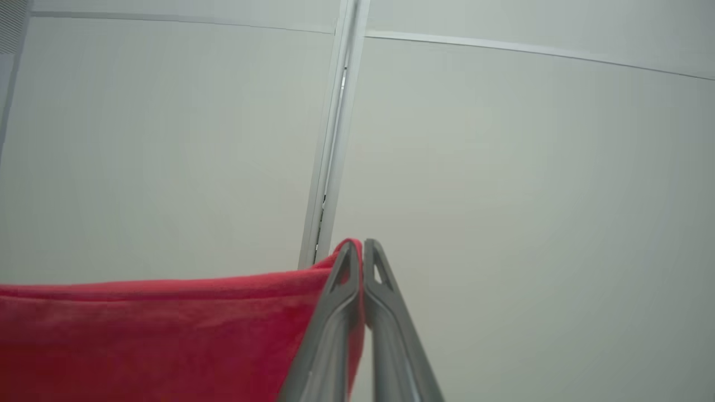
what depth is point x=463, y=140 at
I need it in mm. Number only. 679
Please report the distance between the lens and point x=329, y=65. I need it in mm. Number only. 720
What depth would a depth sensor at the camera report for point x=527, y=73? I need it in mm. Number only. 672
From the camera, how far is point x=601, y=237? I need it in mm. Number only. 637
How far back from the lens is point x=579, y=49? I need it in mm. Number only. 656
